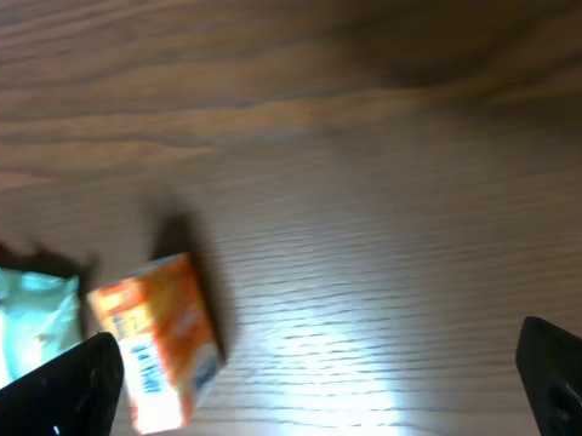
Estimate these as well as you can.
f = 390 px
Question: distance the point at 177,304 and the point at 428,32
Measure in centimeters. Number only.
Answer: 18.2

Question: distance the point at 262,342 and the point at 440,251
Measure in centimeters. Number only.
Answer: 11.1

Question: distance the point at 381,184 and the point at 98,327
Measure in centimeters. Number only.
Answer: 19.0

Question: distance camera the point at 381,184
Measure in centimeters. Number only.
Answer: 19.8

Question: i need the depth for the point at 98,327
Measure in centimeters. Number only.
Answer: 24.5

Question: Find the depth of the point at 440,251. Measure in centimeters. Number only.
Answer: 19.8

